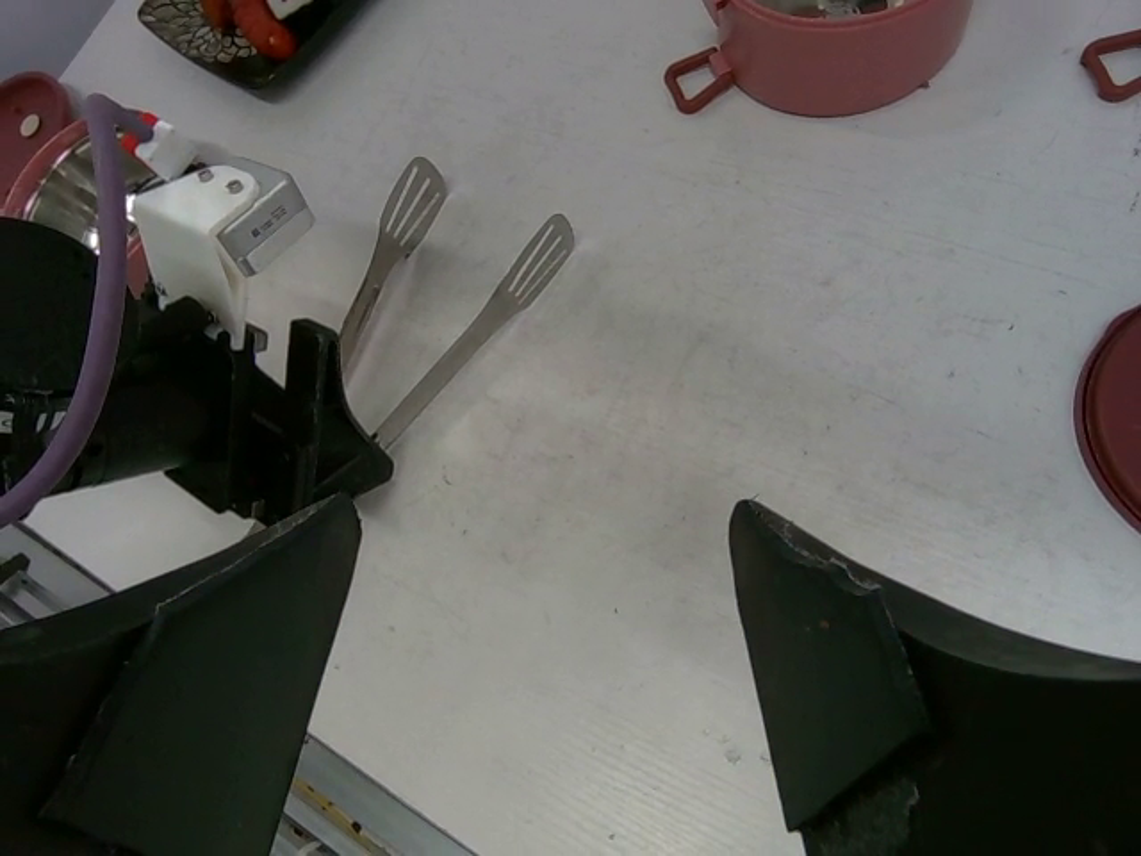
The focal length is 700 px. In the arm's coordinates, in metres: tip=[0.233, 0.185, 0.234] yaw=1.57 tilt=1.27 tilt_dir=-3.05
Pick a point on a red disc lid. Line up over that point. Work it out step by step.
Red disc lid: pixel (1108, 409)
Going straight down, the gripper lands at: (677, 625)
Gap right in the picture ≈ 0.203 m
Gap up in the picture ≈ 0.089 m
Picture right, in the arm's axes = (cos(yaw), sin(yaw)) = (cos(1.57), sin(1.57)) = (0.001, 1.000)
Picture up, in the arm's axes = (-sin(yaw), cos(yaw)) = (-1.000, 0.001)
Move = gap right × picture right + gap up × picture up = 0.203 × (0.001, 1.000) + 0.089 × (-1.000, 0.001) = (-0.089, 0.203) m
Target = tip + move = (0.233, 0.185) + (-0.089, 0.203) = (0.144, 0.388) m
Distance to move = √((-0.089)² + 0.203²) = 0.222 m
Lined up before moving (within 0.02 m)? 0.222 ≥ 0.02, so no
